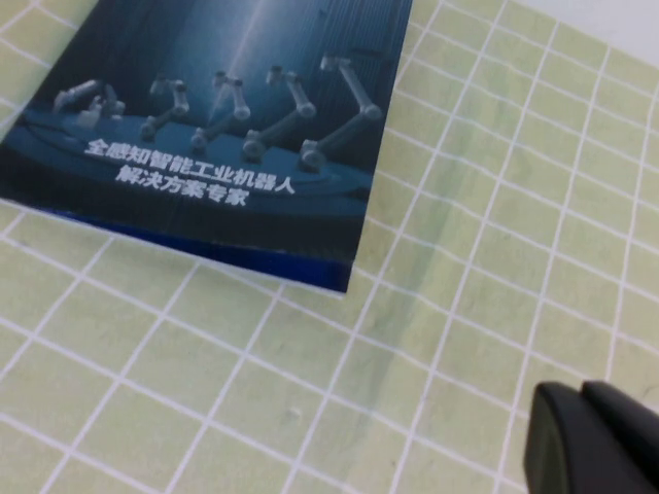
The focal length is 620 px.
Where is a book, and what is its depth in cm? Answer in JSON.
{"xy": [211, 129], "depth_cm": 39.2}
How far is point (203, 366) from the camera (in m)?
0.322
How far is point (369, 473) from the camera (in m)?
0.313
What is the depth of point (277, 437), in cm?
31.2
